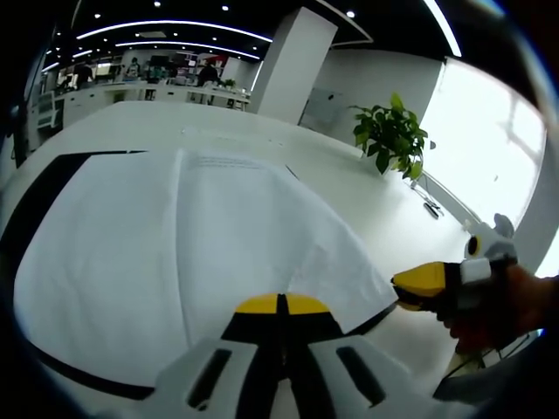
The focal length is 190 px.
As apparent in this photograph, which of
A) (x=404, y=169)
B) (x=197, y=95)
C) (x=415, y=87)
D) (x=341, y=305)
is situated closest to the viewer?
(x=341, y=305)

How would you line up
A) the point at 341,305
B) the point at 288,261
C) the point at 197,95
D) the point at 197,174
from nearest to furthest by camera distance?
the point at 341,305 < the point at 288,261 < the point at 197,174 < the point at 197,95

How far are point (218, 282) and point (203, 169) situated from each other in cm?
16.2

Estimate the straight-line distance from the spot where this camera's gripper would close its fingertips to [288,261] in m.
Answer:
0.04

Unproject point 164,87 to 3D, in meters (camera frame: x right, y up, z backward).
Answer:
(-1.415, 1.473, -1.521)

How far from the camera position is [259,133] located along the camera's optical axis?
1.792 ft

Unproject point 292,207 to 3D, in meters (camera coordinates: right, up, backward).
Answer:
(0.013, 0.002, -0.218)

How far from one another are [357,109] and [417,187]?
1890 mm

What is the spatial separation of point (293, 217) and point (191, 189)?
117mm

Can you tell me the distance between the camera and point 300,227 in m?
0.19

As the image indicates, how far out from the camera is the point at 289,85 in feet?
7.70

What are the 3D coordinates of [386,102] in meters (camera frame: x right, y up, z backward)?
(1.536, 1.562, -2.034)

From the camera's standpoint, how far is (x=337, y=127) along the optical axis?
2.78 meters

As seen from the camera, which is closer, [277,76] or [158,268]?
[158,268]

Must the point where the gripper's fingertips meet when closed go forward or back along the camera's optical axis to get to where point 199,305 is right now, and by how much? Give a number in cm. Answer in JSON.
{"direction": "back", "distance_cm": 2.1}

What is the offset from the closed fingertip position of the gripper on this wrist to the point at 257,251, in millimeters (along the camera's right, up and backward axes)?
(-23, 24, -31)

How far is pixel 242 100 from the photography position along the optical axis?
206.5cm

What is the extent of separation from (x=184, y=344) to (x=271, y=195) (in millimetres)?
184

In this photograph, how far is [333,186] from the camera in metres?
0.37

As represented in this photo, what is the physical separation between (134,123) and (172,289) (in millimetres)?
484

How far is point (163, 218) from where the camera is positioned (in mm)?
138

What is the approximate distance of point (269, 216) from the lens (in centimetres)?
19.0

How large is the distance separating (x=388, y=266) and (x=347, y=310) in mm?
129

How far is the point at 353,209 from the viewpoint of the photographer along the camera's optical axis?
0.31m

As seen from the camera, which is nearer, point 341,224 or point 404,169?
point 341,224

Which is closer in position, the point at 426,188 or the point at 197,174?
the point at 197,174

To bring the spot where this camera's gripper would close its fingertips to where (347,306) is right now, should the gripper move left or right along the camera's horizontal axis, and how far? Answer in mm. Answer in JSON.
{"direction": "right", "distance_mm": 48}
